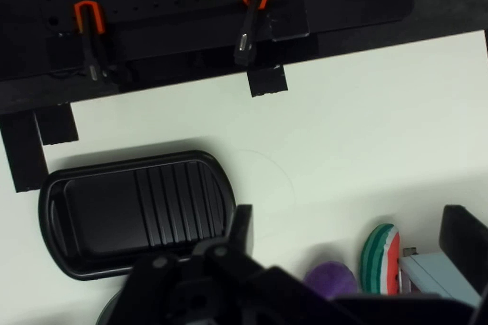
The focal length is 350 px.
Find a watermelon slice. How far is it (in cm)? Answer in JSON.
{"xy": [378, 258], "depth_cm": 46.1}
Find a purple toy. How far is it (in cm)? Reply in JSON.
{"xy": [331, 279], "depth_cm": 45.2}
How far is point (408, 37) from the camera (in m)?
0.484
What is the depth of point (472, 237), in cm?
13.2
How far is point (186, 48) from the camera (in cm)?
45.4
